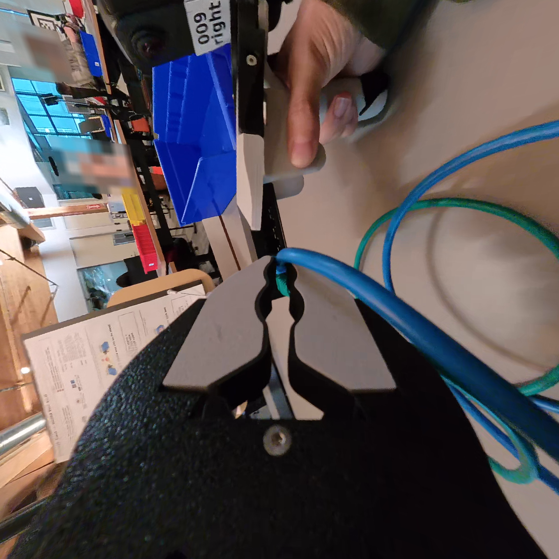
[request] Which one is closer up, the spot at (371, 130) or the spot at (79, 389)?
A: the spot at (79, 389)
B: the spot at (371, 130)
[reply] B: the spot at (371, 130)
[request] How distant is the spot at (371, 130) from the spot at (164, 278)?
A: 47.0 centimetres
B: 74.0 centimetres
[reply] A: 47.0 centimetres
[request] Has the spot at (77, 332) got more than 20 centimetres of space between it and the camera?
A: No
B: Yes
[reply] B: Yes
